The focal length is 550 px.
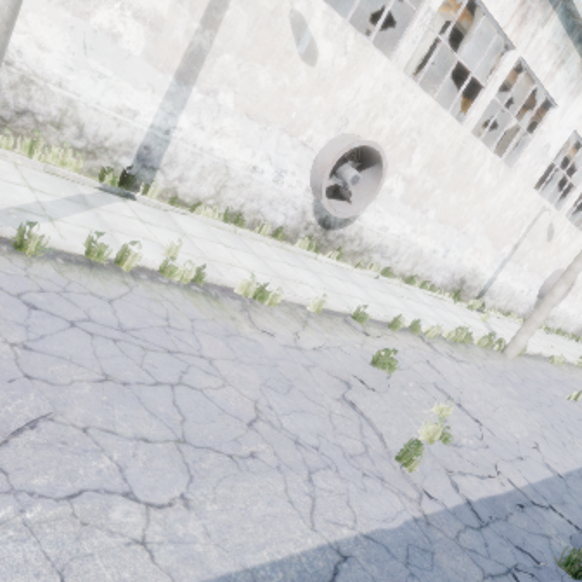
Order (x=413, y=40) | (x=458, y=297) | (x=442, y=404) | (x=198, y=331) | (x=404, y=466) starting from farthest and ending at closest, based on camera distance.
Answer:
(x=458, y=297)
(x=413, y=40)
(x=442, y=404)
(x=198, y=331)
(x=404, y=466)

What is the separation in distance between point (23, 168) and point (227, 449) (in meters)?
6.97

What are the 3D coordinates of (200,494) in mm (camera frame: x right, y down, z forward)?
(-844, 1957, 5241)

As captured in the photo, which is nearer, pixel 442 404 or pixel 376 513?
pixel 376 513

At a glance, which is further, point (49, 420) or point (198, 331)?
point (198, 331)

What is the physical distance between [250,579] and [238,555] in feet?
0.83

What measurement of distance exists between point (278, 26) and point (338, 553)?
1084 cm

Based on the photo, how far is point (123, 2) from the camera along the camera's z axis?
10.7 metres

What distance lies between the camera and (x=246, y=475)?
19.1ft

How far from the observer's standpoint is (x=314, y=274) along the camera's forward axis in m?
14.5

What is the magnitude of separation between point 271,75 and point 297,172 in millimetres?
2619

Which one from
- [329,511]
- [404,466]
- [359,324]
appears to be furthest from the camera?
[359,324]

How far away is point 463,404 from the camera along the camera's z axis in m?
11.3

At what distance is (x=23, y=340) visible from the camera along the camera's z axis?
19.9 ft

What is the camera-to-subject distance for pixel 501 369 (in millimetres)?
16315

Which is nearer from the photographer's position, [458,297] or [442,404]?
[442,404]

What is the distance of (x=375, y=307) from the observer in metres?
14.8

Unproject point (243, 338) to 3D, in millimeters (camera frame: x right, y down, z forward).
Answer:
(-706, 793, 8833)

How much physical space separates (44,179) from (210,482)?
722cm

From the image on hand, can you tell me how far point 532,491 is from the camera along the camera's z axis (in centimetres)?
920

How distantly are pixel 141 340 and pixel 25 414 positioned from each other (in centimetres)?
227

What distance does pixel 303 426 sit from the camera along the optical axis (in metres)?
7.32

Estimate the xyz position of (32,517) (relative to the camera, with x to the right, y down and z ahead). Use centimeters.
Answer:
(-189, 170, 420)
